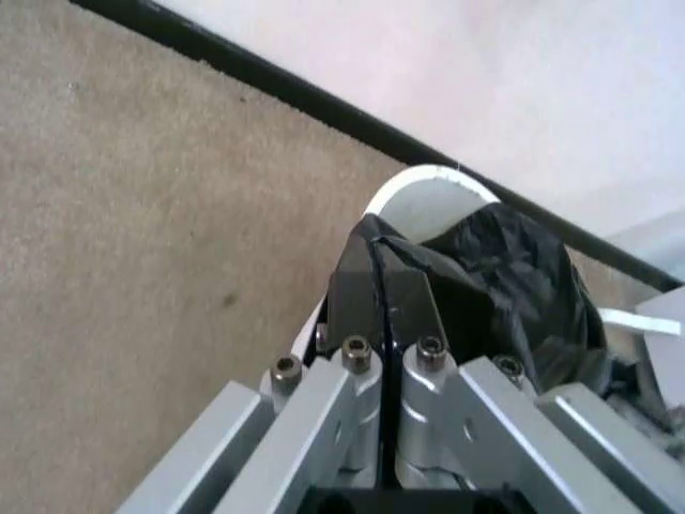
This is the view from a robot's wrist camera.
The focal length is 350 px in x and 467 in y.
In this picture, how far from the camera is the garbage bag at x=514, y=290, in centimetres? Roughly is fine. 33 centimetres
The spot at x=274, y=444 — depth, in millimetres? 65 millimetres
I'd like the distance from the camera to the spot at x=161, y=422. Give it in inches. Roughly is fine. 16 inches
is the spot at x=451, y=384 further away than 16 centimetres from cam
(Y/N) N
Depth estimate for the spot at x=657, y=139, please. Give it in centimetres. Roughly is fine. 65 centimetres
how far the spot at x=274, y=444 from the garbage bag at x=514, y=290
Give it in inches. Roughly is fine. 13 inches
